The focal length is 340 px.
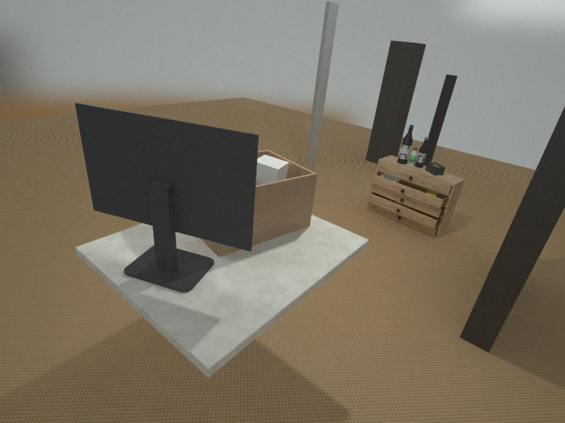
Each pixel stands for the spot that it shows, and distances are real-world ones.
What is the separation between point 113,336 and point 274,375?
73.8cm

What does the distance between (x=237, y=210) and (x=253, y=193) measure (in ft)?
0.230

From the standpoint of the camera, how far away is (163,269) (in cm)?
100.5

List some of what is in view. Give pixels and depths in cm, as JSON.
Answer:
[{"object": "box", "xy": [270, 170], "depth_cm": 121.2}, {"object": "monitor", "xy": [171, 186], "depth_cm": 89.2}]

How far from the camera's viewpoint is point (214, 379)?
1.393 m

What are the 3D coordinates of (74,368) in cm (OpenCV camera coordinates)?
(-83.5, 63.1, 138.0)

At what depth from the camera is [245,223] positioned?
0.881m

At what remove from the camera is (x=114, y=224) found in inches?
92.91

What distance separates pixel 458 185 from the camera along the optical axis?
8.090 feet

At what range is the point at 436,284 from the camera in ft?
6.884

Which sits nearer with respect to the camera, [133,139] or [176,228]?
[133,139]

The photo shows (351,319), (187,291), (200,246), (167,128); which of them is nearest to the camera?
(167,128)

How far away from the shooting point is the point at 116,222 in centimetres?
238.6

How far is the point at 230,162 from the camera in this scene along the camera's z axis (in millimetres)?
819

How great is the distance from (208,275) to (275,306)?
22.7 centimetres

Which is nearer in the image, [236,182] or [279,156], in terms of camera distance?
[236,182]

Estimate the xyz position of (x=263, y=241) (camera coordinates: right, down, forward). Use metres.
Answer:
(-0.069, 0.104, 1.209)

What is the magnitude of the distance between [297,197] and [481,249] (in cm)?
194.3
